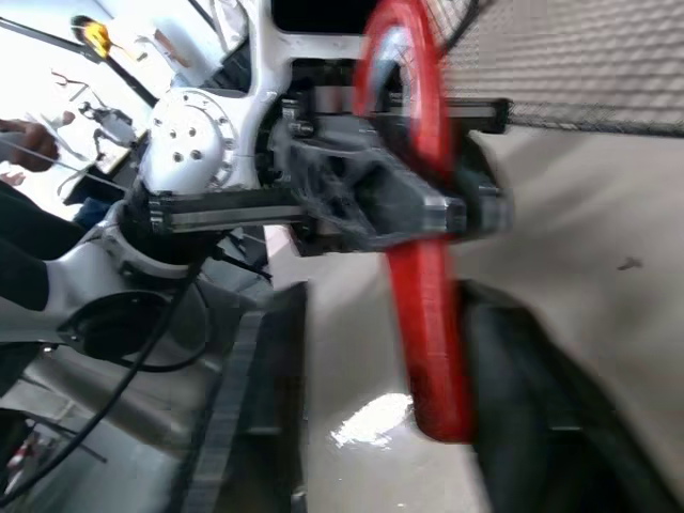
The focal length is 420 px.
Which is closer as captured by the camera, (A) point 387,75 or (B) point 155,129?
(A) point 387,75

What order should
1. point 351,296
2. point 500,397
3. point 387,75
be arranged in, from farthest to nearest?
point 351,296 > point 387,75 > point 500,397

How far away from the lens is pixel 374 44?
0.106m

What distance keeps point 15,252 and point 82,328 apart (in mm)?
63

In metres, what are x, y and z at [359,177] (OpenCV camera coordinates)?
(0.005, -0.016, 0.087)

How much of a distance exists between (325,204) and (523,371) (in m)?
0.060

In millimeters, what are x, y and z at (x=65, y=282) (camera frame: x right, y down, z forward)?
(-176, 19, 270)

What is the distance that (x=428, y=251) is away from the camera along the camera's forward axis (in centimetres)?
7.4

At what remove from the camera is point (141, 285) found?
28.3 centimetres

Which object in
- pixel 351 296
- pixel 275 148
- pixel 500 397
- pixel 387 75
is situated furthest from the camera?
pixel 351 296

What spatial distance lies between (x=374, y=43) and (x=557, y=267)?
0.444ft

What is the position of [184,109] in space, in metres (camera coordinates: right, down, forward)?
(-0.073, -0.069, 0.199)

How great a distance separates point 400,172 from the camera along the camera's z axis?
7.4 cm

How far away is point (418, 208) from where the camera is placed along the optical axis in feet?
0.231

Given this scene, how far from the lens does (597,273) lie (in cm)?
17.4

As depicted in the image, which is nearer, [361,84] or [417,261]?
[417,261]

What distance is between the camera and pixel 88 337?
10.58 inches

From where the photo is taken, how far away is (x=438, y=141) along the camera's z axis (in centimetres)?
7.4

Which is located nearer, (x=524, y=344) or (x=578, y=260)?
(x=524, y=344)

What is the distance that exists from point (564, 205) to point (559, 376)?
17.0cm

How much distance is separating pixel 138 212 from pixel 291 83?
0.161m

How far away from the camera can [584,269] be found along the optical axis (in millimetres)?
179

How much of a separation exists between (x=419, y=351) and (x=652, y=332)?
4.83 inches
